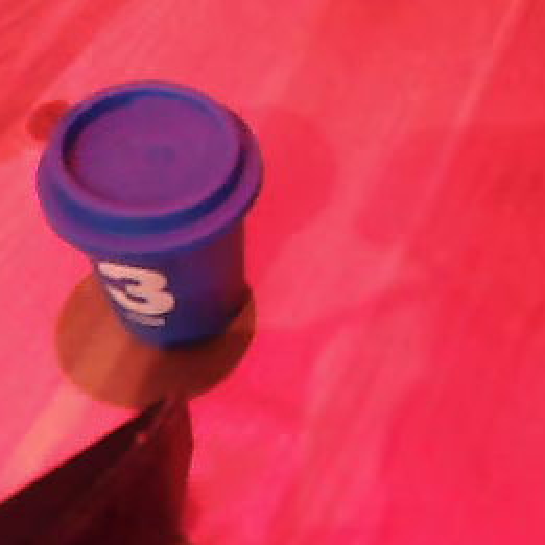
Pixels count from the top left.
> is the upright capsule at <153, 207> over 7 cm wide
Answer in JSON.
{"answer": false}
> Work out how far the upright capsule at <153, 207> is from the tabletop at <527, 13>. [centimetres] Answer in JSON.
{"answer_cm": 14}
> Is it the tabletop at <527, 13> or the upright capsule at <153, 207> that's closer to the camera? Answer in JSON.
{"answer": "upright capsule"}
